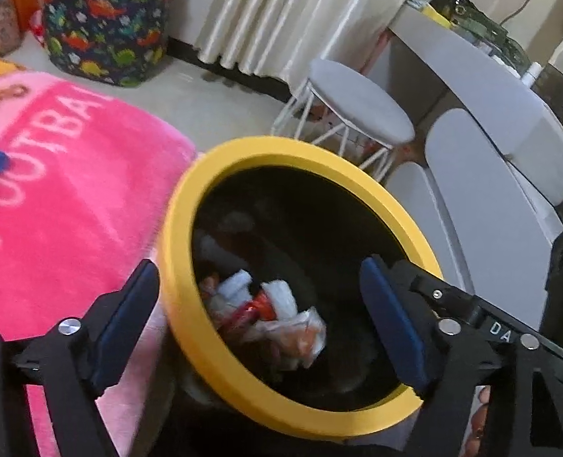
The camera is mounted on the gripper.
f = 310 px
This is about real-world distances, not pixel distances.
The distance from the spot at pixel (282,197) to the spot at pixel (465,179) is 19 inches.
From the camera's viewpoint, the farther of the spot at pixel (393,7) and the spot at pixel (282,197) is the spot at pixel (393,7).
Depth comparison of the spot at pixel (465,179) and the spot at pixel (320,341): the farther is the spot at pixel (465,179).
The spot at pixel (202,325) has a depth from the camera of 6 inches.
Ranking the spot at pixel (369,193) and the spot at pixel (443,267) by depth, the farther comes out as the spot at pixel (443,267).
